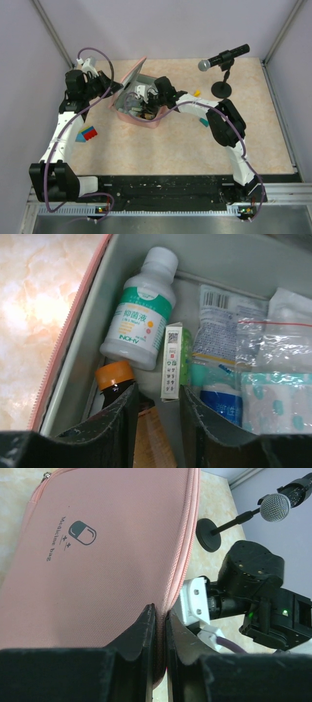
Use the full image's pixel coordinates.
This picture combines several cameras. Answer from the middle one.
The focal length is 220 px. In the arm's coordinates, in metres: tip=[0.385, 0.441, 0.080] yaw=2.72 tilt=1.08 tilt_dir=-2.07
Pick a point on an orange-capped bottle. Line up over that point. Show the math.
Orange-capped bottle: at (115, 375)
Where the gripper would land: (151, 394)
Gap right in the image ≈ -0.029 m
Gap up in the image ≈ 0.011 m
Image right, in the arm's axes = (cos(yaw), sin(yaw)) = (cos(2.72), sin(2.72)) = (-0.912, 0.409)
Image up, in the arm's axes = (-sin(yaw), cos(yaw)) = (-0.409, -0.912)
Move = gap right × image right + gap up × image up = -0.029 × (-0.912, 0.409) + 0.011 × (-0.409, -0.912) = (0.022, -0.022) m
Goal = tip + move = (0.385, 0.441) + (0.022, -0.022) = (0.407, 0.419) m
Distance to move = √(0.022² + (-0.022)²) = 0.031 m
Already lined up (within 0.02 m)? 0.031 ≥ 0.02, so no
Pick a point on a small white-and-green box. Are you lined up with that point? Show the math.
Small white-and-green box: at (171, 361)
Where the gripper would land: (151, 394)
Gap right in the image ≈ 0.012 m
Gap up in the image ≈ 0.024 m
Image right, in the arm's axes = (cos(yaw), sin(yaw)) = (cos(2.72), sin(2.72)) = (-0.912, 0.409)
Image up, in the arm's axes = (-sin(yaw), cos(yaw)) = (-0.409, -0.912)
Move = gap right × image right + gap up × image up = 0.012 × (-0.912, 0.409) + 0.024 × (-0.409, -0.912) = (-0.021, -0.017) m
Goal = tip + move = (0.385, 0.441) + (-0.021, -0.017) = (0.364, 0.424) m
Distance to move = √((-0.021)² + (-0.017)²) = 0.027 m
Lined up (within 0.02 m)? 0.027 ≥ 0.02, so no
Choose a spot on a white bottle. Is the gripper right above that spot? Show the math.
White bottle: at (139, 311)
Where the gripper would land: (151, 394)
Gap right in the image ≈ -0.014 m
Gap up in the image ≈ 0.058 m
Image right, in the arm's axes = (cos(yaw), sin(yaw)) = (cos(2.72), sin(2.72)) = (-0.912, 0.409)
Image up, in the arm's axes = (-sin(yaw), cos(yaw)) = (-0.409, -0.912)
Move = gap right × image right + gap up × image up = -0.014 × (-0.912, 0.409) + 0.058 × (-0.409, -0.912) = (-0.011, -0.059) m
Goal = tip + move = (0.385, 0.441) + (-0.011, -0.059) = (0.374, 0.382) m
Distance to move = √((-0.011)² + (-0.059)²) = 0.060 m
Lined up (within 0.02 m)? 0.060 ≥ 0.02, so no
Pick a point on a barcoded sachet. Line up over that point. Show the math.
Barcoded sachet: at (214, 322)
Where the gripper would land: (151, 394)
Gap right in the image ≈ 0.054 m
Gap up in the image ≈ 0.065 m
Image right, in the arm's axes = (cos(yaw), sin(yaw)) = (cos(2.72), sin(2.72)) = (-0.912, 0.409)
Image up, in the arm's axes = (-sin(yaw), cos(yaw)) = (-0.409, -0.912)
Move = gap right × image right + gap up × image up = 0.054 × (-0.912, 0.409) + 0.065 × (-0.409, -0.912) = (-0.076, -0.037) m
Goal = tip + move = (0.385, 0.441) + (-0.076, -0.037) = (0.309, 0.404) m
Distance to move = √((-0.076)² + (-0.037)²) = 0.085 m
Already lined up (within 0.02 m)? 0.085 ≥ 0.02, so no
